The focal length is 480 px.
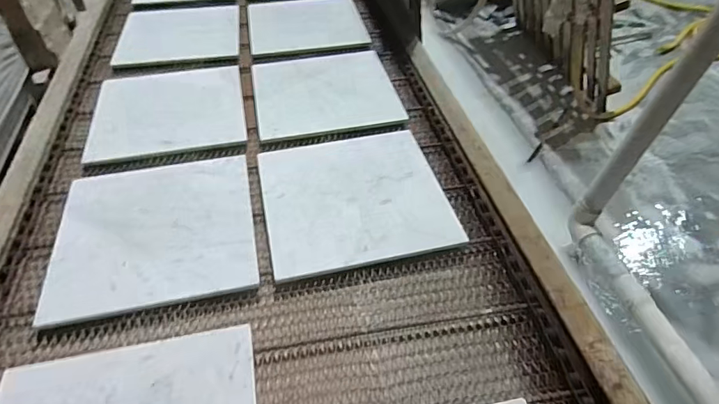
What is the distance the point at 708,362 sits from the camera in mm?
1439

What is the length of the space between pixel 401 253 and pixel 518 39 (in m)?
2.326

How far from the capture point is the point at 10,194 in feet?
2.712

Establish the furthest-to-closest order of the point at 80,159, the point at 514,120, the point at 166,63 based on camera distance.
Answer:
the point at 514,120 > the point at 166,63 > the point at 80,159

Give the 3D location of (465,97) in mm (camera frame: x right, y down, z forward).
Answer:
(515, -505, 2318)

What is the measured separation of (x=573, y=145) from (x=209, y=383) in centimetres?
189.0

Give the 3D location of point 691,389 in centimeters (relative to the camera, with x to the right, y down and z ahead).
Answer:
(82.9, 46.7, 119.4)

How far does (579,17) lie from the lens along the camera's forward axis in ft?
6.065

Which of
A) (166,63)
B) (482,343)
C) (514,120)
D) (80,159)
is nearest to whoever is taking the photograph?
(482,343)

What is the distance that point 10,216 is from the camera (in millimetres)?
793

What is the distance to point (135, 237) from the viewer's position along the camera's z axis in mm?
742

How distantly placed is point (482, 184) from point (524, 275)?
20.1 centimetres

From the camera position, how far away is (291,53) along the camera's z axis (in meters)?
1.178

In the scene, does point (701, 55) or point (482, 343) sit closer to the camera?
point (482, 343)

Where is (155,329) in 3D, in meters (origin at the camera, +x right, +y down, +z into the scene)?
(-0.281, 0.175, 0.657)

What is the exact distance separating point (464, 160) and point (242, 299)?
1.534ft

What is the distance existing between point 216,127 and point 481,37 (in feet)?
7.106

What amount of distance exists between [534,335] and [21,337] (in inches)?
27.26

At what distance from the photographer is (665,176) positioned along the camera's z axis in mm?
1854

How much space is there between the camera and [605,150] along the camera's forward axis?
202.7 cm

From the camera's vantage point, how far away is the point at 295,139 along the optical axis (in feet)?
3.090

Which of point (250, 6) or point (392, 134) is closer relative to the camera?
point (392, 134)

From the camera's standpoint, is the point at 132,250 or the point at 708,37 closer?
the point at 132,250
